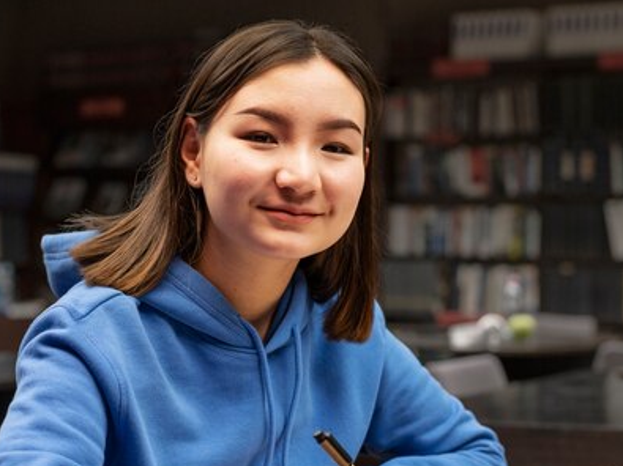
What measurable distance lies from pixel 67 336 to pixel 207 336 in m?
0.18

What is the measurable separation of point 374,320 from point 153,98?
290 inches

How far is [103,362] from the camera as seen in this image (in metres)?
1.21

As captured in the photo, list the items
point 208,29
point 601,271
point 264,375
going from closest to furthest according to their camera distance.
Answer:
point 264,375 → point 601,271 → point 208,29

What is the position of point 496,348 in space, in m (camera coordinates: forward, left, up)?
(5.29, -0.72, -0.45)

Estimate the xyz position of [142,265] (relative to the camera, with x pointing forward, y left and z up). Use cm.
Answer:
(137, 17, -3)

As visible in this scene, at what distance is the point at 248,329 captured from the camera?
1377 mm

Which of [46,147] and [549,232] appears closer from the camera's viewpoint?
[549,232]

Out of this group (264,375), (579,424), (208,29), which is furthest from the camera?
(208,29)

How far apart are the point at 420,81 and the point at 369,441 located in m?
6.50

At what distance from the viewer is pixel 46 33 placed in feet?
31.2

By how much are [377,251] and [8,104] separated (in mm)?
8006

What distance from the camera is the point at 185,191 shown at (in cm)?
141

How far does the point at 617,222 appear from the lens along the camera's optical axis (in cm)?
742

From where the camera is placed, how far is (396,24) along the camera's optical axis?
27.8 ft

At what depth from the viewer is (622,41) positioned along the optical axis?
751cm

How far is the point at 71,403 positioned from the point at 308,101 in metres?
0.37

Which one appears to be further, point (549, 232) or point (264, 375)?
point (549, 232)

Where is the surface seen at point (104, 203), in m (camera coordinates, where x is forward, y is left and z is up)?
(8.94, 1.37, 0.19)

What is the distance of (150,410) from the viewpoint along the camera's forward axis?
126 centimetres

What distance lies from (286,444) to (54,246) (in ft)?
1.06

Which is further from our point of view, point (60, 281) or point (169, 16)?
point (169, 16)

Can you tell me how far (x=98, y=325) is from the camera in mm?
1257
